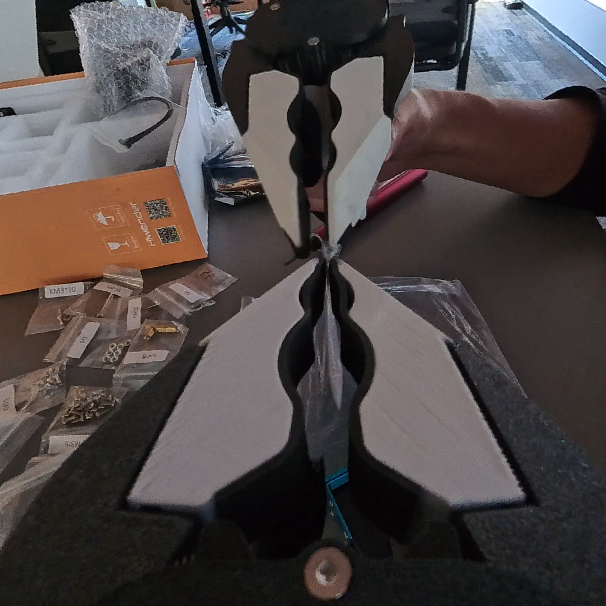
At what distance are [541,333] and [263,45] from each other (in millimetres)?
243

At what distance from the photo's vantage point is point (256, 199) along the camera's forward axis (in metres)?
0.446

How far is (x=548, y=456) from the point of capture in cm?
6.7

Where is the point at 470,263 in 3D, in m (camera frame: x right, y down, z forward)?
(0.140, -0.033, 0.334)

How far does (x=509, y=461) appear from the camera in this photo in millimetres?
67

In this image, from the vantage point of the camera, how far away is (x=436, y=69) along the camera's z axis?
6.552ft

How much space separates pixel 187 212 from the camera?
34.5cm

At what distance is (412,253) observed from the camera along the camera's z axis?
0.351m

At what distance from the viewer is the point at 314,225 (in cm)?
39.8

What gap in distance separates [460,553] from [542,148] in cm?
34.5

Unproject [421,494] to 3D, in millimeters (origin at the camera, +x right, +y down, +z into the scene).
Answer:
(19, 30, 64)

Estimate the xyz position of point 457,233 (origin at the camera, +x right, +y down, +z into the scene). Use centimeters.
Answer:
(14.0, -6.2, 36.2)

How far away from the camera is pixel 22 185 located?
37.4cm

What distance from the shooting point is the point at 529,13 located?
154.33 inches

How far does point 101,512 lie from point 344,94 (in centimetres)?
17.6
